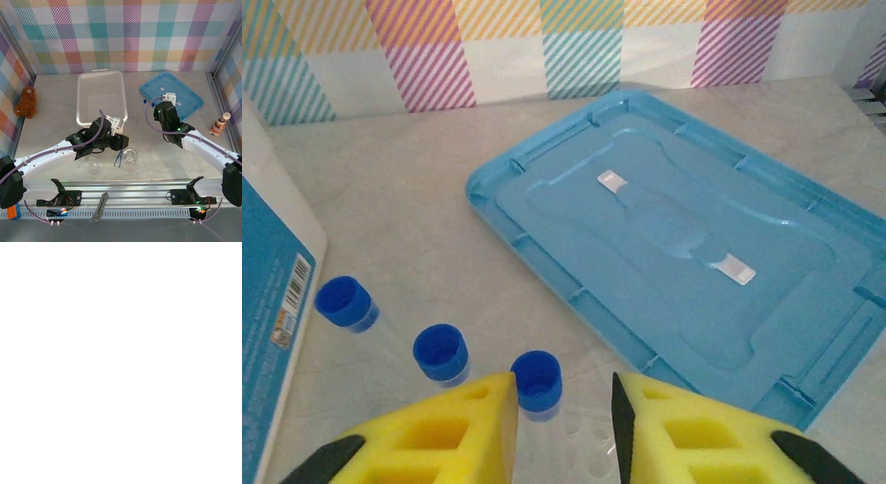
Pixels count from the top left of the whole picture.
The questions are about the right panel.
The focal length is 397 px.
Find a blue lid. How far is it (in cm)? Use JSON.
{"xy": [674, 262], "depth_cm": 32.4}
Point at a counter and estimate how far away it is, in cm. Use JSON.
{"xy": [394, 181], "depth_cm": 40.9}
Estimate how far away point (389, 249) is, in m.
0.35
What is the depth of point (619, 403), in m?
0.08
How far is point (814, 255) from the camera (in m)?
0.32
